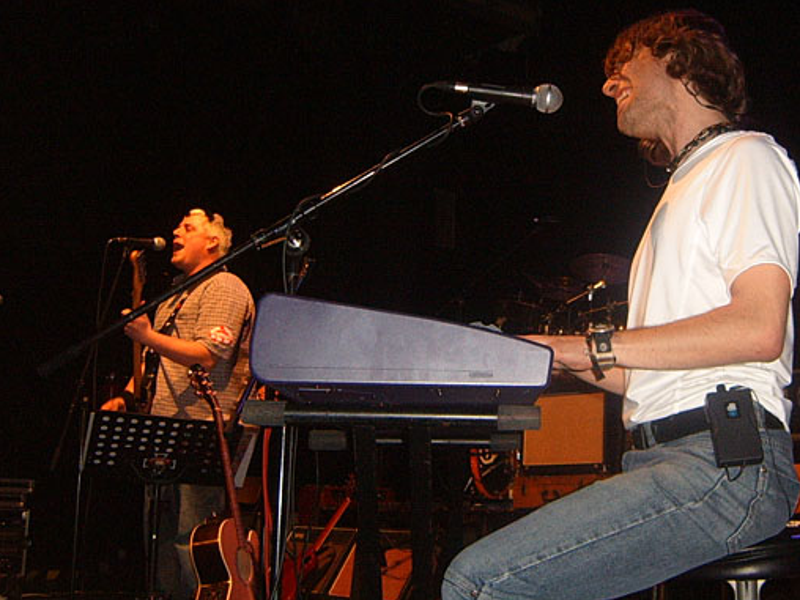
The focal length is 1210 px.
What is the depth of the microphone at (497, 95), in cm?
206.0
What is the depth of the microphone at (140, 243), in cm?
498.0
